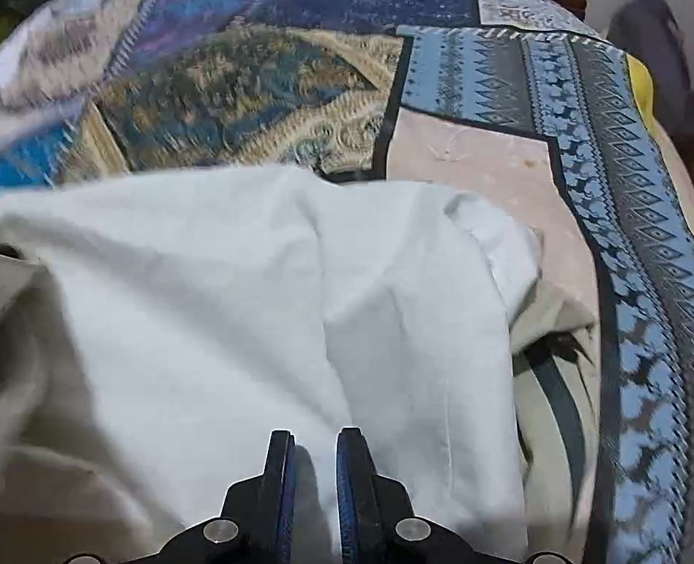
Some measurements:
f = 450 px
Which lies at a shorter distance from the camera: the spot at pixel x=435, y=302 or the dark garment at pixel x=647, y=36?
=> spot at pixel x=435, y=302
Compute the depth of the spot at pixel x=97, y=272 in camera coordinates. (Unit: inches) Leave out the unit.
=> 5.9
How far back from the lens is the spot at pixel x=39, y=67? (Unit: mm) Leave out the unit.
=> 459
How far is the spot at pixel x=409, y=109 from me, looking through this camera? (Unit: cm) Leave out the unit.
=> 25.1
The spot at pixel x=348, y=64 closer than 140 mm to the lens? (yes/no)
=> no
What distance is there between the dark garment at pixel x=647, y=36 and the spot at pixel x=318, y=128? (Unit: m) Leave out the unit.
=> 1.301
